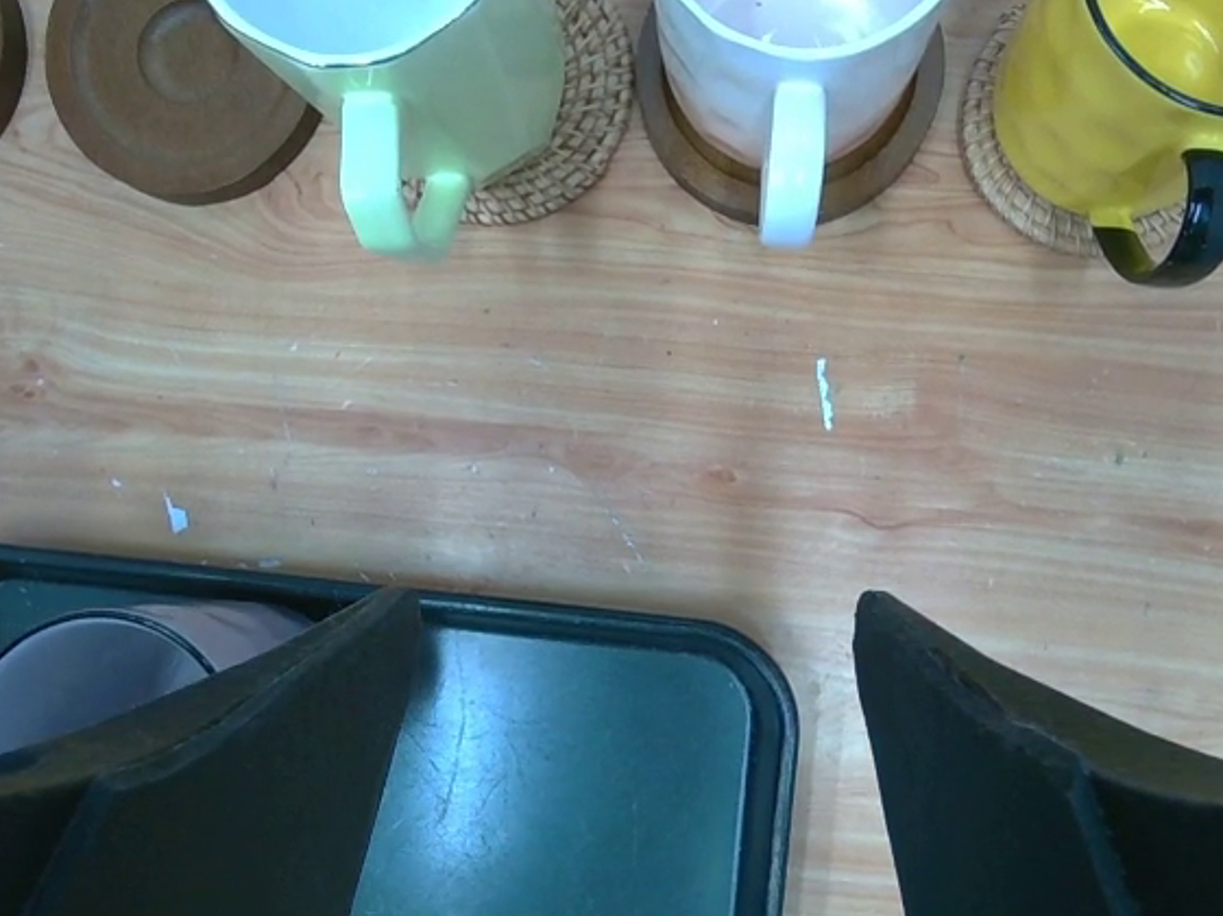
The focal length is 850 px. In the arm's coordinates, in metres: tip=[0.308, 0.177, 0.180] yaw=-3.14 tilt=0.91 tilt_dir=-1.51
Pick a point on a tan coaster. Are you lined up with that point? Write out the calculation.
Tan coaster: pixel (1027, 212)
Where the gripper would land if it went straight down: (683, 575)
Offset right in the image ≈ 0.122 m
Offset up in the image ≈ 0.130 m
Image right, in the arm's axes = (cos(yaw), sin(yaw)) = (cos(-3.14), sin(-3.14)) = (-1.000, -0.002)
Image up, in the arm's axes = (-sin(yaw), cos(yaw)) = (0.002, -1.000)
Move = offset right × image right + offset up × image up = 0.122 × (-1.000, -0.002) + 0.130 × (0.002, -1.000) = (-0.122, -0.130) m
New position = tip + move = (0.308, 0.177) + (-0.122, -0.130) = (0.186, 0.047) m
Length of the move = √((-0.122)² + (-0.130)²) = 0.178 m
Lined up (within 0.02 m)? 0.178 ≥ 0.02, so no
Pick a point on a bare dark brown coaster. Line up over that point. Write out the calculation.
Bare dark brown coaster: pixel (168, 105)
Where the gripper would land if it went straight down: (683, 575)
Offset right in the image ≈ -0.197 m
Offset up in the image ≈ 0.177 m
Image right, in the arm's axes = (cos(yaw), sin(yaw)) = (cos(-3.14), sin(-3.14)) = (-1.000, -0.002)
Image up, in the arm's axes = (-sin(yaw), cos(yaw)) = (0.002, -1.000)
Move = offset right × image right + offset up × image up = -0.197 × (-1.000, -0.002) + 0.177 × (0.002, -1.000) = (0.197, -0.177) m
New position = tip + move = (0.308, 0.177) + (0.197, -0.177) = (0.505, 0.000) m
Length of the move = √(0.197² + (-0.177)²) = 0.265 m
Lined up to begin with (within 0.02 m)? 0.265 ≥ 0.02, so no
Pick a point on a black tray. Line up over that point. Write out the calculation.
Black tray: pixel (576, 862)
Where the gripper would land if it went straight down: (683, 575)
Offset right in the image ≈ -0.040 m
Offset up in the image ≈ -0.106 m
Image right, in the arm's axes = (cos(yaw), sin(yaw)) = (cos(-3.14), sin(-3.14)) = (-1.000, -0.002)
Image up, in the arm's axes = (-sin(yaw), cos(yaw)) = (0.002, -1.000)
Move = offset right × image right + offset up × image up = -0.040 × (-1.000, -0.002) + (-0.106) × (0.002, -1.000) = (0.040, 0.106) m
New position = tip + move = (0.308, 0.177) + (0.040, 0.106) = (0.348, 0.283) m
Length of the move = √(0.040² + 0.106²) = 0.113 m
Lined up to begin with (within 0.02 m)? 0.113 ≥ 0.02, so no
